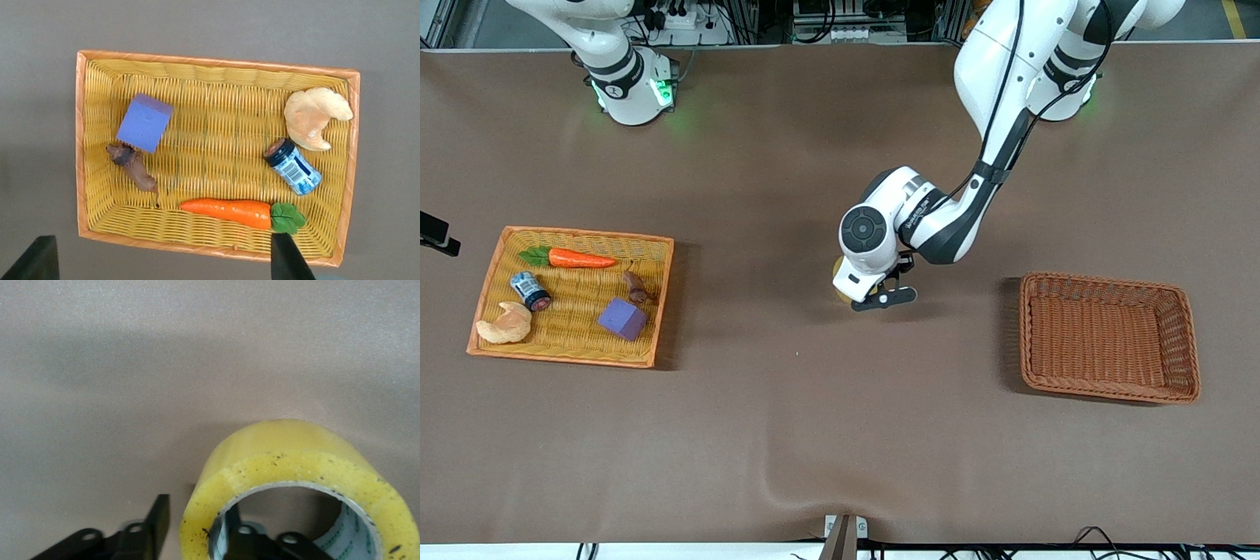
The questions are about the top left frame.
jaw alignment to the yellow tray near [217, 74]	right by 54mm / up by 65mm
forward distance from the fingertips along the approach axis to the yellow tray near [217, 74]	368mm
